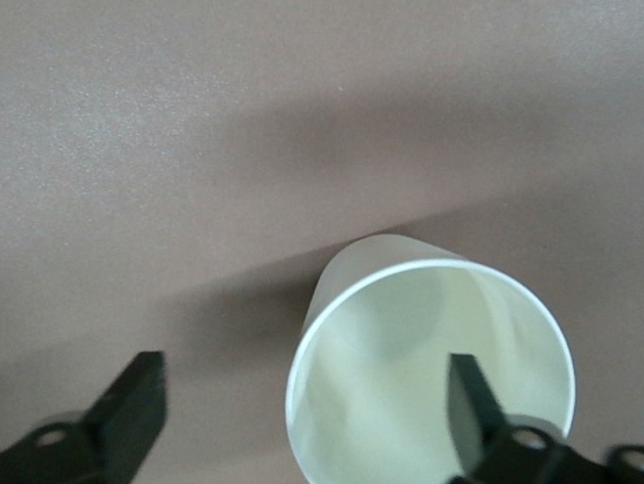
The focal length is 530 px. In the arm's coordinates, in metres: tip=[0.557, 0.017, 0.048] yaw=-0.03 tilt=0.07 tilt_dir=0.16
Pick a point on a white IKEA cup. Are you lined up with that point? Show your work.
White IKEA cup: pixel (397, 303)
Where the gripper would land: (306, 387)
Error right in the image ≈ 0.038 m
Error up in the image ≈ 0.010 m
Image right, in the arm's axes = (cos(yaw), sin(yaw)) = (cos(-0.03), sin(-0.03)) = (1.000, -0.030)
Image up, in the arm's axes = (-sin(yaw), cos(yaw)) = (0.030, 1.000)
Move = error right × image right + error up × image up = 0.038 × (1.000, -0.030) + 0.010 × (0.030, 1.000) = (0.038, 0.009) m
Target = tip + move = (0.557, 0.017) + (0.038, 0.009) = (0.595, 0.026) m
Distance to move = √(0.038² + 0.009²) = 0.039 m
Lined up (within 0.02 m)? 0.039 ≥ 0.02, so no
